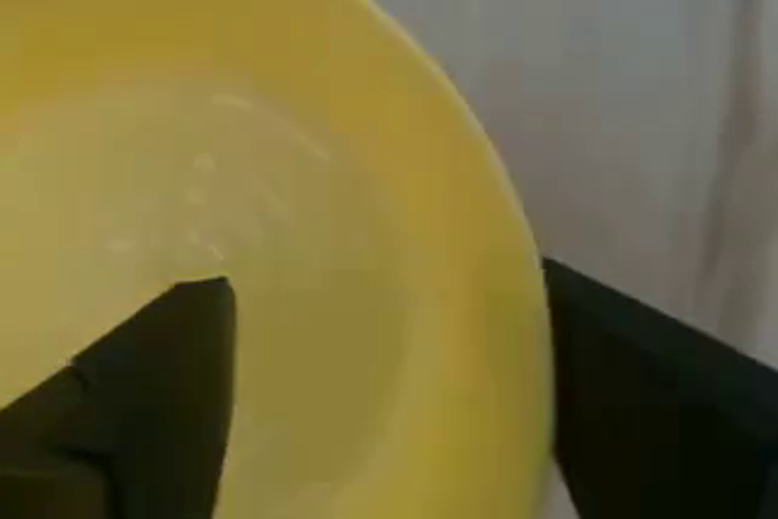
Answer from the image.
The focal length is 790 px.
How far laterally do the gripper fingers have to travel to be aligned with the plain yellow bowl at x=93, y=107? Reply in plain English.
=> The off-center distance of the plain yellow bowl at x=93, y=107 from the gripper centerline is 4 centimeters left.
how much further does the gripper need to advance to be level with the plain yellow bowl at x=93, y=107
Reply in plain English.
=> The remaining forward travel before the fingers are even with the plain yellow bowl at x=93, y=107 is 3 centimeters.
